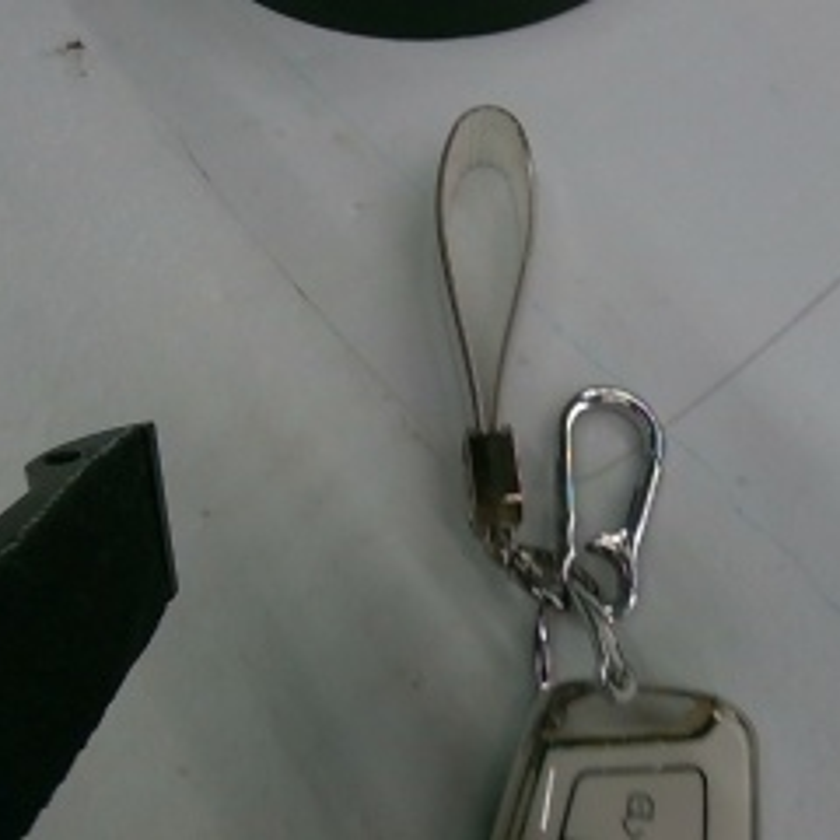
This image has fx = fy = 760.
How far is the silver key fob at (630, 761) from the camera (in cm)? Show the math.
True span ~ 3.6 cm
Edges: (516, 761), (754, 761)
Span in pixels = 754 - 516 = 238 px
Distance from the camera = focal length * true span / span in pixels = 760 * 3.6 / 238 = 11.5 cm
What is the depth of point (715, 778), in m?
0.113
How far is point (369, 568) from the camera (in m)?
0.140
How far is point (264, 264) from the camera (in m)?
0.165
